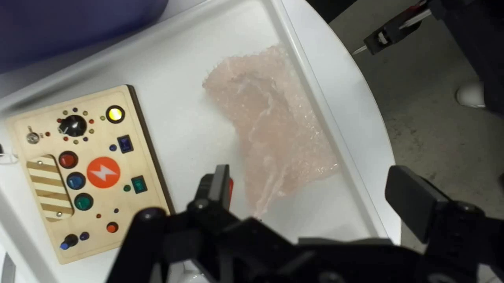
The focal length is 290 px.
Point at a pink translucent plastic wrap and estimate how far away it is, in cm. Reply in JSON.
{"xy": [275, 129], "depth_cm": 40.0}
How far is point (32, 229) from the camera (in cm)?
39.4
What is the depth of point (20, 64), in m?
0.356
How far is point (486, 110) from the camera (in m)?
1.271
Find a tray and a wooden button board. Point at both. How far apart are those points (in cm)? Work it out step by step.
Tray: pixel (189, 47), depth ≈ 38.7 cm
Wooden button board: pixel (90, 172), depth ≈ 37.2 cm
Gap in the image plane ≈ 20.8 cm
Depth gap = 38.7 - 37.2 = 1.5 cm
Distance = √(gap in the image plane² + depth gap²) = √(20.8² + 1.5²) = 20.9 cm
